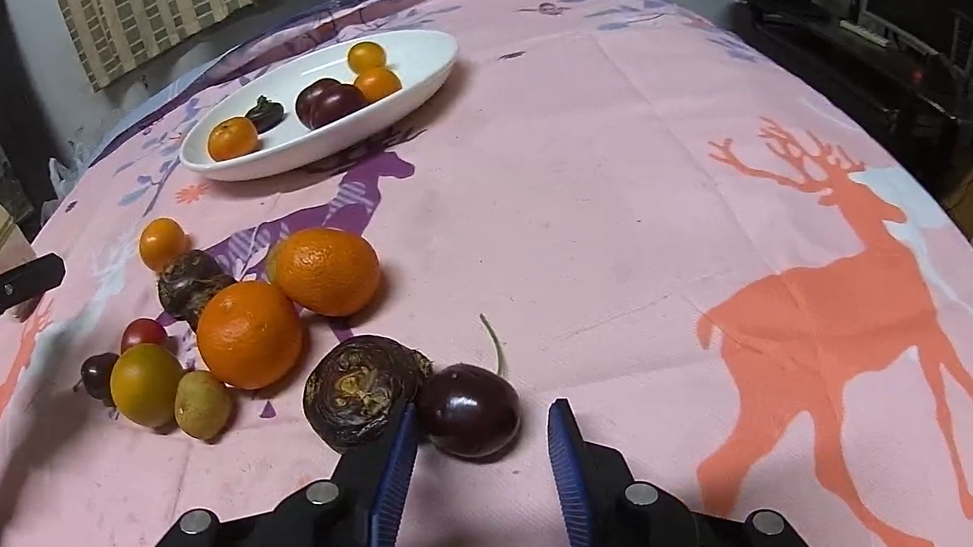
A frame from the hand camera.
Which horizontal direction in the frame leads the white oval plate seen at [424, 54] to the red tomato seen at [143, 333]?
left

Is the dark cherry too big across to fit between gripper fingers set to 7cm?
no

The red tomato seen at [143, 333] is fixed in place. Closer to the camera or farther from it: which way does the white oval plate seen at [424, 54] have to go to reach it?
closer

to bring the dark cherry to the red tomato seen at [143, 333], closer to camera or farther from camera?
farther

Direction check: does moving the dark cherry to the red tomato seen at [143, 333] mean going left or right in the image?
left

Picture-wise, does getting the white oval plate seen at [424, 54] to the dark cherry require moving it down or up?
down

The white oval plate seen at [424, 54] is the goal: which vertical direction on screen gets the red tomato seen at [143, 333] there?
up

